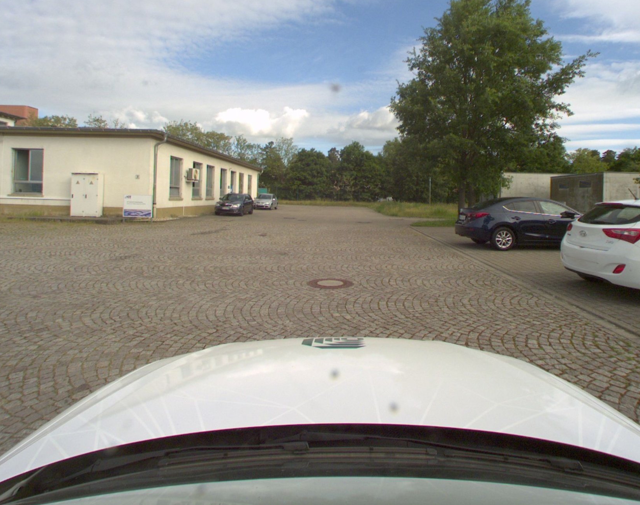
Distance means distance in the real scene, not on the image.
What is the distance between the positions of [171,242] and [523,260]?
31.1ft

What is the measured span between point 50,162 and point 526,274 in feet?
67.7

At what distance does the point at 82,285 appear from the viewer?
630cm

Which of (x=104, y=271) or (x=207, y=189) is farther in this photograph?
(x=207, y=189)

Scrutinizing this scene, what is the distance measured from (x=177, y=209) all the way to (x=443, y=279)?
58.5 feet

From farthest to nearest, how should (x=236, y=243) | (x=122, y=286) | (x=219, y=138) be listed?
(x=219, y=138) → (x=236, y=243) → (x=122, y=286)

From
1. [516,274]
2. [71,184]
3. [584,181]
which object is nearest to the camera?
[516,274]

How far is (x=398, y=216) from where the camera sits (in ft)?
87.2

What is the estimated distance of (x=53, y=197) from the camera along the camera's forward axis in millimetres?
18207

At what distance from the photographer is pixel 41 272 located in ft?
23.9

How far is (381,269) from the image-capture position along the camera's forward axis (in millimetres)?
7704

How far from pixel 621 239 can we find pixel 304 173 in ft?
204

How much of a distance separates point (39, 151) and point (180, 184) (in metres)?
6.67

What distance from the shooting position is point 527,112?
53.5 feet

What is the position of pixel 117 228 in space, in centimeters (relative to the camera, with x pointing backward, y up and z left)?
(-1454, 95, 768)

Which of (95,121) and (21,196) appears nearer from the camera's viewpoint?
(21,196)

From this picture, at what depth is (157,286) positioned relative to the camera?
6.23m

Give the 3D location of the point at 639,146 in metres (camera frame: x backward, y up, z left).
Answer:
(-63.92, 18.56, -56.81)

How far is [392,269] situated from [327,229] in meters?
8.60

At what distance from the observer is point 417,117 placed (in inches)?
632

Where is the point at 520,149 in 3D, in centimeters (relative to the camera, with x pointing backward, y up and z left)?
(-1616, 453, -891)

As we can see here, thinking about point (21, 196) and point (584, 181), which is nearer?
point (21, 196)

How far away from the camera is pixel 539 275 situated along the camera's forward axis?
7029 mm
